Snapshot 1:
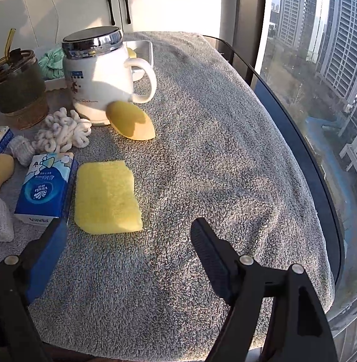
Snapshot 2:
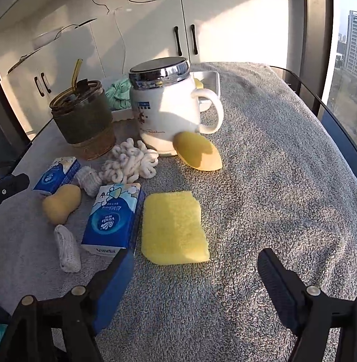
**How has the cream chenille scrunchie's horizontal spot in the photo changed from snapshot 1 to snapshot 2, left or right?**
Right

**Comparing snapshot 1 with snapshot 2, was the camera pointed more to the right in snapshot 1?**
Yes

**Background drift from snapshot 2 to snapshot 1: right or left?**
Left

